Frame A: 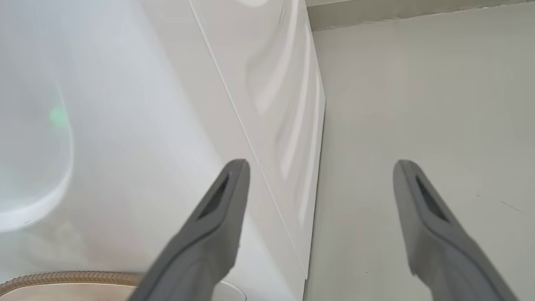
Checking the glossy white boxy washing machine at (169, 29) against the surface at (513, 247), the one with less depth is the glossy white boxy washing machine at (169, 29).
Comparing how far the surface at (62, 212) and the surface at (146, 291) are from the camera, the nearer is the surface at (146, 291).
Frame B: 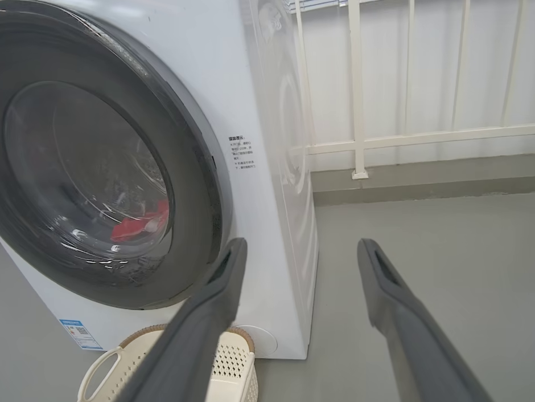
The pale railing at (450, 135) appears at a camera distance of 1020 millimetres.
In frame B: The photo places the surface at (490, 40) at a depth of 930 millimetres.
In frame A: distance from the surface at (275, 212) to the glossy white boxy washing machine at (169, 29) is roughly 207 millimetres
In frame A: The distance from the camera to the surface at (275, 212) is 352 millimetres.
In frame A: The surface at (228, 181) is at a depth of 99 millimetres.
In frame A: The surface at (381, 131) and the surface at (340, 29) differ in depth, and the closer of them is the surface at (381, 131).
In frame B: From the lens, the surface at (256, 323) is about 535 millimetres away.
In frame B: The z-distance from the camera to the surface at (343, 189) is 1106 millimetres.
